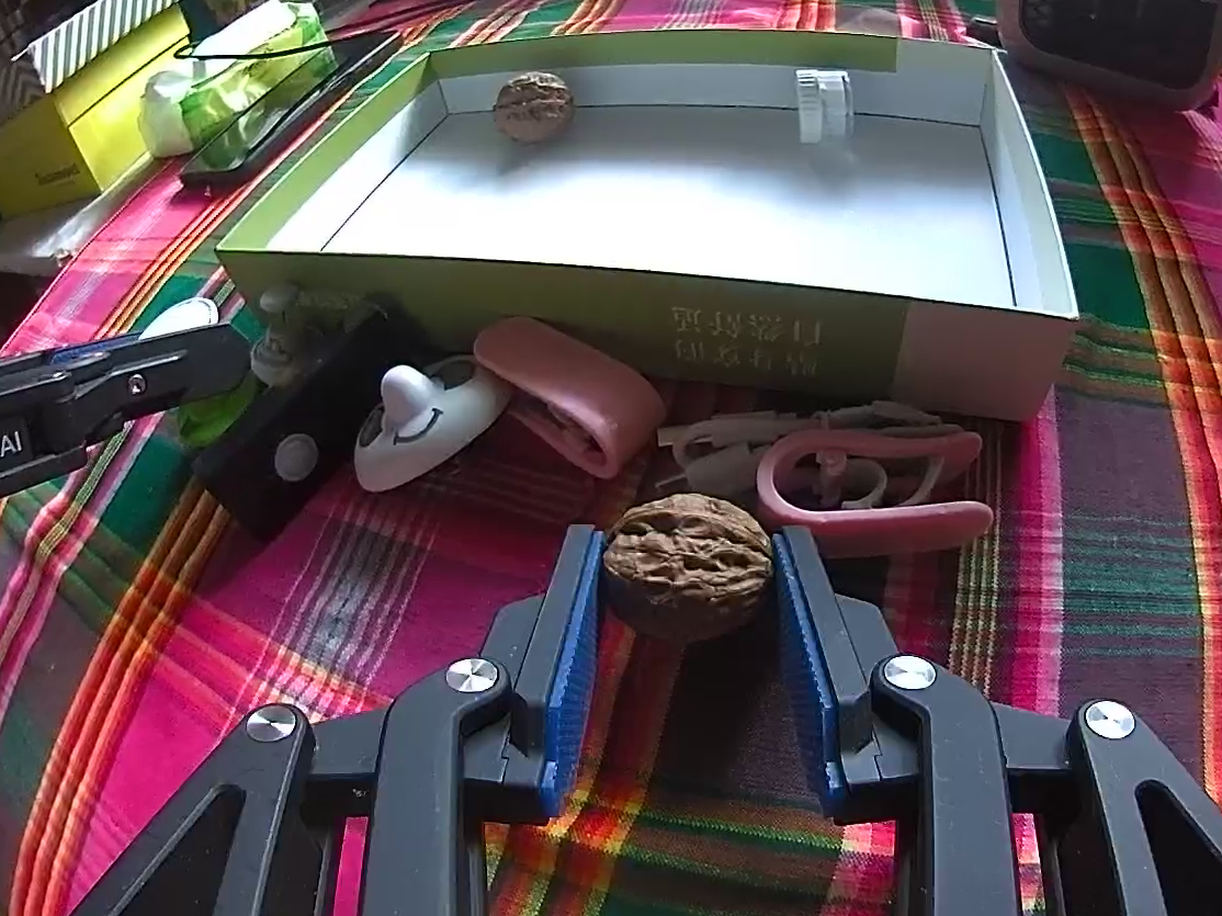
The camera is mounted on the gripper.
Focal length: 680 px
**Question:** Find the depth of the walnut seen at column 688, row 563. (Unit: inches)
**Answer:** 4.3 inches

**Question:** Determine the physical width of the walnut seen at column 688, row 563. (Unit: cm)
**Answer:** 2.8 centimetres

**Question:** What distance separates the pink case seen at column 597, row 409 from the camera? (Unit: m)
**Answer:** 0.139 metres

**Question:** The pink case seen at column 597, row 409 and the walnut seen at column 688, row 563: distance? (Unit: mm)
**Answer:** 43 millimetres

